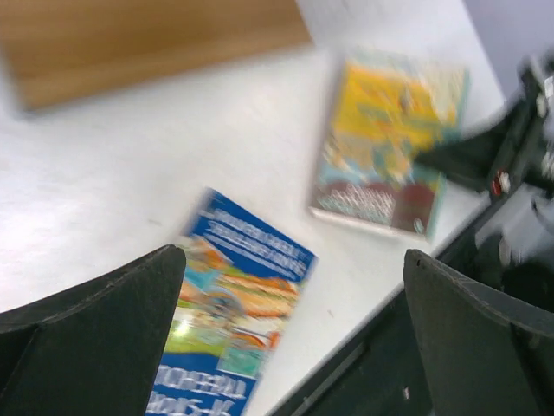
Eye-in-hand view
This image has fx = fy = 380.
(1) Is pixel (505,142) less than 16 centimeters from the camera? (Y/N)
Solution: N.
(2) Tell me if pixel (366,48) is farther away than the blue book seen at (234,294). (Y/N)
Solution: Y.
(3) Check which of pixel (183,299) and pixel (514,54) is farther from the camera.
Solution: pixel (514,54)
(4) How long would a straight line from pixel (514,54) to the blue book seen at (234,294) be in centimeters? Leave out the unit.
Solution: 59
